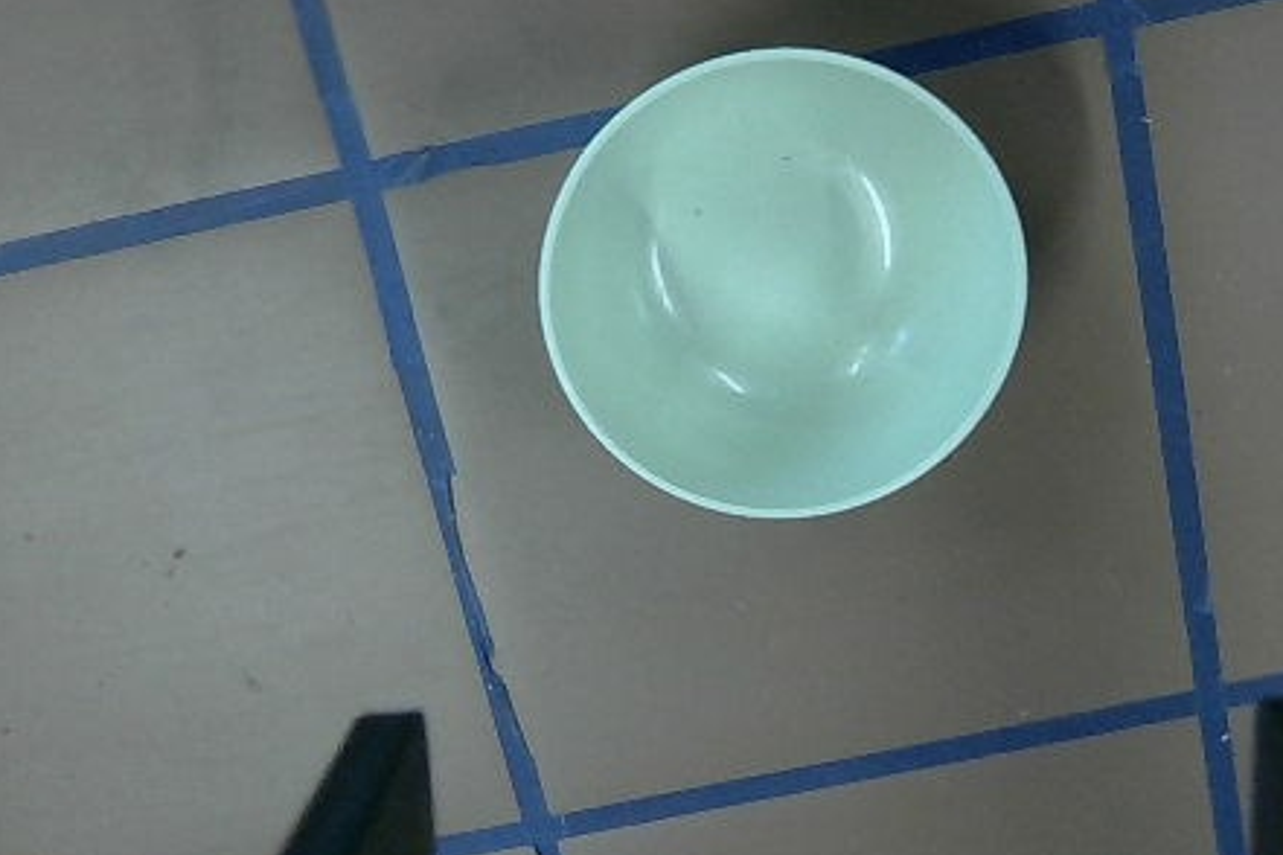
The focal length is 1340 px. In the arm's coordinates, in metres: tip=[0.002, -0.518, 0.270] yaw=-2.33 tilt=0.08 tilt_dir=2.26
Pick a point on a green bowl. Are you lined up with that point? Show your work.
Green bowl: pixel (781, 260)
Spot straight below the gripper: (782, 279)
Offset right in the picture ≈ -0.001 m
Offset up in the picture ≈ 0.006 m
Picture right, in the arm's axes = (cos(yaw), sin(yaw)) = (cos(-2.33), sin(-2.33)) = (-0.688, -0.725)
Picture up, in the arm's axes = (-sin(yaw), cos(yaw)) = (0.725, -0.688)
Move = offset right × picture right + offset up × picture up = -0.001 × (-0.688, -0.725) + 0.006 × (0.725, -0.688) = (0.005, -0.003) m
Target = tip + move = (0.002, -0.518) + (0.005, -0.003) = (0.007, -0.521) m
Distance to move = √(0.005² + (-0.003)²) = 0.006 m
Lined up (within 0.02 m)? 0.006 < 0.02, so yes
